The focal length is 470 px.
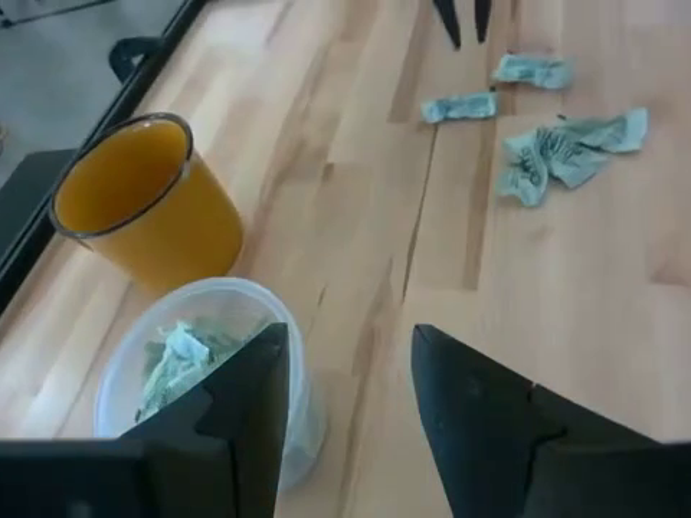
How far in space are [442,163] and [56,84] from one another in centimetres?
309.5

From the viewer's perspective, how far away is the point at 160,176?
0.35 meters

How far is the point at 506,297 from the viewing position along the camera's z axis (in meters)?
0.28

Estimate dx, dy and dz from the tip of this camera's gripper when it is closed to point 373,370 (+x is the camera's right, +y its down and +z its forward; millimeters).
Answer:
(15, 46, 168)

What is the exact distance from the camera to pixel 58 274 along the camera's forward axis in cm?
40.6

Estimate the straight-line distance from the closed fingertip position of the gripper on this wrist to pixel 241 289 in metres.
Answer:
0.13

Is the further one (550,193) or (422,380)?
(550,193)

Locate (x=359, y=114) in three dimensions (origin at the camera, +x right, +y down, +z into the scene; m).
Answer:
(0.011, -0.127, 0.413)

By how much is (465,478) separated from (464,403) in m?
0.01

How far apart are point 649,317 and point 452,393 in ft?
0.73

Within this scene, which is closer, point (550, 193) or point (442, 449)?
point (442, 449)

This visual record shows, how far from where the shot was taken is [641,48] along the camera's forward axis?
36.4 centimetres

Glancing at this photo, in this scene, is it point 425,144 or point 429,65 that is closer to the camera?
point 425,144

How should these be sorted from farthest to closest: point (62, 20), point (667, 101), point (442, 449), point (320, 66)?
1. point (62, 20)
2. point (320, 66)
3. point (667, 101)
4. point (442, 449)

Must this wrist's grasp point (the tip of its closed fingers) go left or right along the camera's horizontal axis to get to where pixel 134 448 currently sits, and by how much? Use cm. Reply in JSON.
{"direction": "left", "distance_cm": 1.7}

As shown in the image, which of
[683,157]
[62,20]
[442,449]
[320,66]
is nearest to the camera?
[442,449]

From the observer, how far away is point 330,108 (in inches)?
16.86

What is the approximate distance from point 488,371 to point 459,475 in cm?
1.9

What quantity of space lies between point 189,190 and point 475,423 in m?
0.26

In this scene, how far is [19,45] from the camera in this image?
10.500ft

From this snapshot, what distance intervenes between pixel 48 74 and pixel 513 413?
3527mm

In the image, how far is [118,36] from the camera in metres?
2.78

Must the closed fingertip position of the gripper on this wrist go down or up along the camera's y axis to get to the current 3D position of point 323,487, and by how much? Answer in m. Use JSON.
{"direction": "down", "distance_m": 0.103}

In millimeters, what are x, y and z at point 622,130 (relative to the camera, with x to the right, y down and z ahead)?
(183, -85, 322)

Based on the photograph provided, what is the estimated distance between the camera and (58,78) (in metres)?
2.71

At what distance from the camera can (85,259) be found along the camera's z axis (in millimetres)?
408

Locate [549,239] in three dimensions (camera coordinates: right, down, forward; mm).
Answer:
(125, -12, 297)
